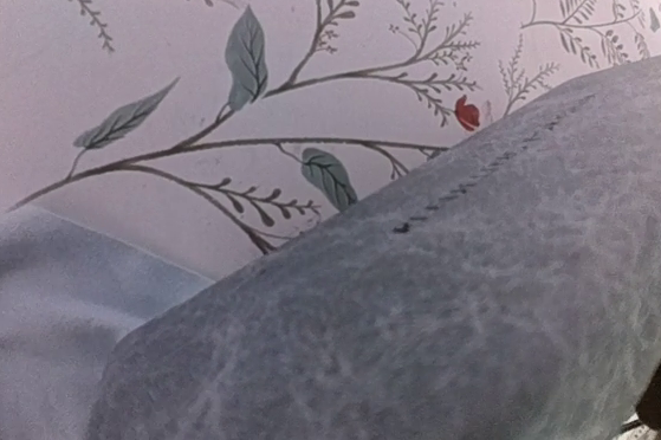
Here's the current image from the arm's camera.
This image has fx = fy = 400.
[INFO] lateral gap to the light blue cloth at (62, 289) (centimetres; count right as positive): -7
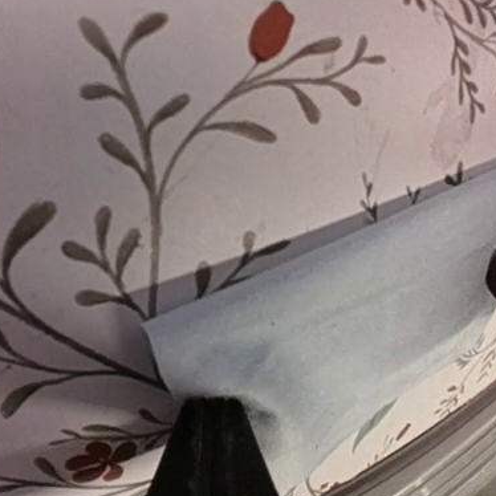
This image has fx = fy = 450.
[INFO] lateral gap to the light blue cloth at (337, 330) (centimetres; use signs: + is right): +3
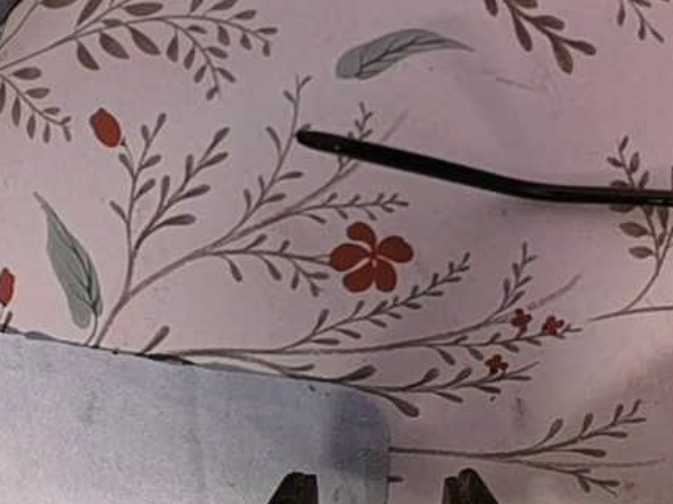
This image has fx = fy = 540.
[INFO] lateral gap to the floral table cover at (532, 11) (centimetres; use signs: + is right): +3
